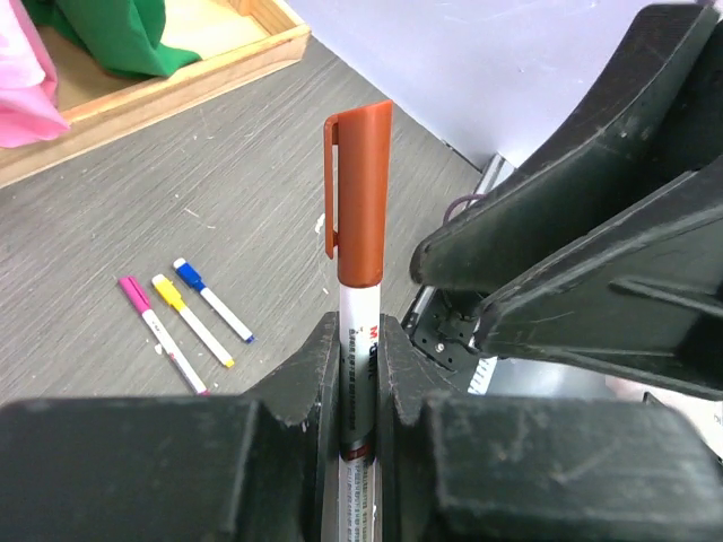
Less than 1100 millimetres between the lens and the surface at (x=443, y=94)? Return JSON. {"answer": true}
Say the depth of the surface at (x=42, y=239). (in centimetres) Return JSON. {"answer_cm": 40.8}
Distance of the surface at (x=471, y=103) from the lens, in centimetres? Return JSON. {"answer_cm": 70.4}
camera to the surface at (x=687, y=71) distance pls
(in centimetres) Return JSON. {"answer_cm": 13.6}
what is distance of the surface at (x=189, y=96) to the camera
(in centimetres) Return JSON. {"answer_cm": 51.8}
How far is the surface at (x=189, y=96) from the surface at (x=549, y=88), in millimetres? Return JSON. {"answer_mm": 496}
